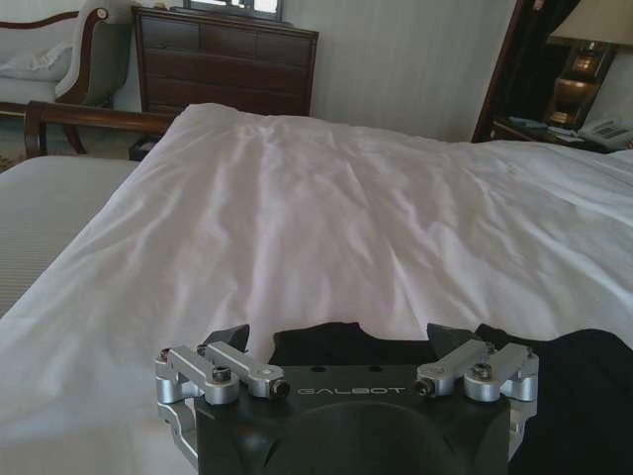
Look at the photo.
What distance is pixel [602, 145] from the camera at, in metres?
The depth is 1.837 metres.
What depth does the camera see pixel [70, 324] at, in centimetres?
I'd estimate 37.4 centimetres.
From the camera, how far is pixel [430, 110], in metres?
Maybe 3.366 metres.
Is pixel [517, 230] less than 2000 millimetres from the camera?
Yes
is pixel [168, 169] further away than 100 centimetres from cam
No
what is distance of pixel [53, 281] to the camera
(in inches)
Roughly 16.9 inches from the viewpoint.
